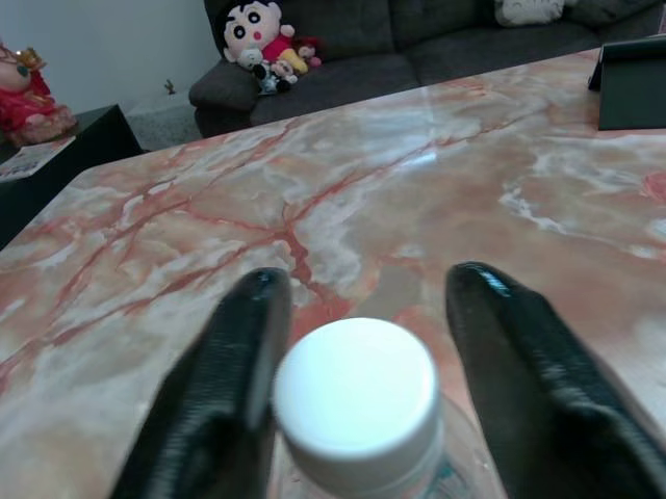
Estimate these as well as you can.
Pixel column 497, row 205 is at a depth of 332 millimetres.
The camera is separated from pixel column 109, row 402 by 260 millimetres.
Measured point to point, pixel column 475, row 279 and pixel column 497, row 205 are 264 millimetres apart.
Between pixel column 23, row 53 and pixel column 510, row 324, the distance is 1846 millimetres.
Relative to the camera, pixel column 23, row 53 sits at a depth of 1411 millimetres.
